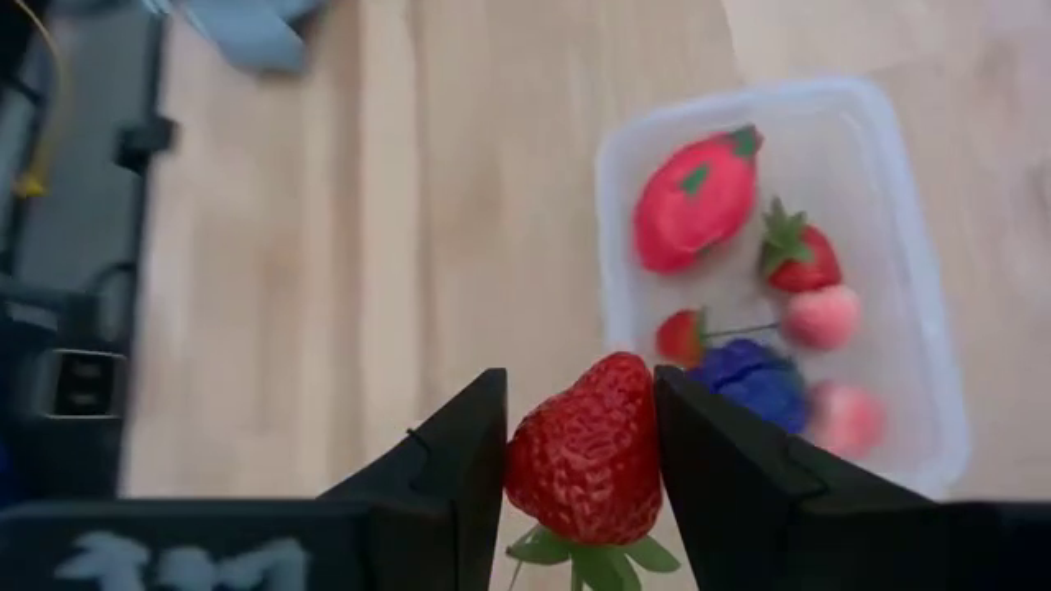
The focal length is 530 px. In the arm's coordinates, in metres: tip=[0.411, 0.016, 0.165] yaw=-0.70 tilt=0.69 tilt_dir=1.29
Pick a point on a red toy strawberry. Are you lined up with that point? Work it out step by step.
Red toy strawberry: at (583, 447)
Going straight down, the gripper lands at: (578, 388)
Gap right in the image ≈ 0.005 m
Gap up in the image ≈ -0.011 m
Image right, in the arm's axes = (cos(yaw), sin(yaw)) = (cos(-0.70), sin(-0.70)) = (0.765, -0.644)
Image up, in the arm's axes = (-sin(yaw), cos(yaw)) = (0.644, 0.765)
Move = gap right · image right + gap up · image up = 0.005 · (0.765, -0.644) + (-0.011) · (0.644, 0.765) = (-0.003, -0.012) m
Goal = tip + move = (0.411, 0.016) + (-0.003, -0.012) = (0.408, 0.004) m
Distance to move = √((-0.003)² + (-0.012)²) = 0.012 m
Lined up (within 0.02 m)? 0.012 < 0.02, so yes
